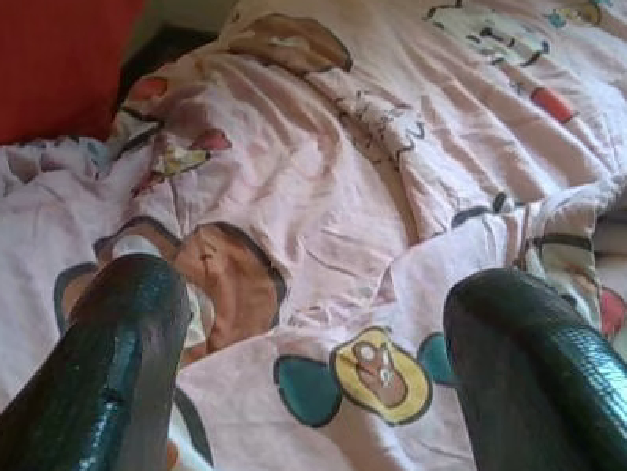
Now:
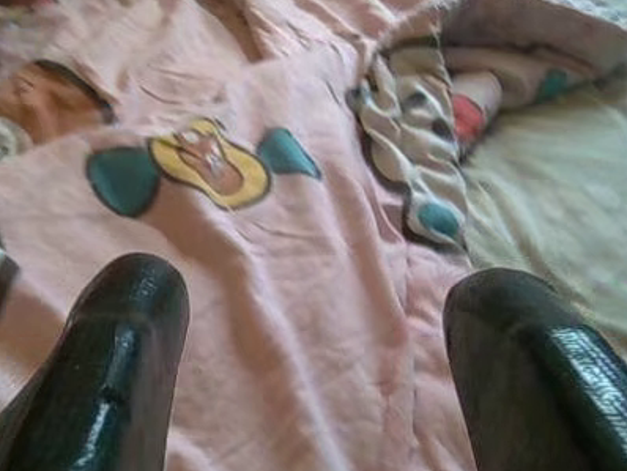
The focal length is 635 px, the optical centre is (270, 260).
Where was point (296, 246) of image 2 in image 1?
[454, 466]
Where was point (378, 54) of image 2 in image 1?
[531, 242]
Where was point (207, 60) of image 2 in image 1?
[365, 222]
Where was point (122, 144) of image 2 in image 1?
[307, 354]
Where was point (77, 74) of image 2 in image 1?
[253, 240]
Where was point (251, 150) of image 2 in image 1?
[414, 354]
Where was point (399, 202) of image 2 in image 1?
hidden
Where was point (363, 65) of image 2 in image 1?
[513, 248]
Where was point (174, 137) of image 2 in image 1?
[352, 353]
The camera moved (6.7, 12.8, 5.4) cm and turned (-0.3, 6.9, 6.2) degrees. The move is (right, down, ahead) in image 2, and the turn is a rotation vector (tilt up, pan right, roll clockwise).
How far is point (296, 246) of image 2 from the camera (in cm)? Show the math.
Match in image 1: (454, 466)
Lens distortion: small
With the camera's turn undone = (454, 466) rotated by (0.3, -6.9, -6.2) degrees = (394, 440)
Shift in y = 440 - 246 = 194 px
Pixels from centre = 440 - 260 = 180 px
Depth = (focal length * move down - pixels from centre * move ahead) / shift = (635 * 12.8 - 180 * 5.4) / 194 = (8128 - 972) / 194 = 7156 / 194 = 36.9 cm
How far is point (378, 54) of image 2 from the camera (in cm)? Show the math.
Match in image 1: (531, 242)
Lens distortion: small
With the camera's turn undone = (531, 242) rotated by (0.3, -6.9, -6.2) degrees = (442, 217)
Shift in y = 217 - 54 = 163 px
Pixels from centre = 217 - 260 = -43 px
Depth = (focal length * move down - pixels from centre * move ahead) / shift = (635 * 12.8 - (-43) * 5.4) / 163 = (8128 - (-232.2)) / 163 = 8360.2 / 163 = 51.3 cm
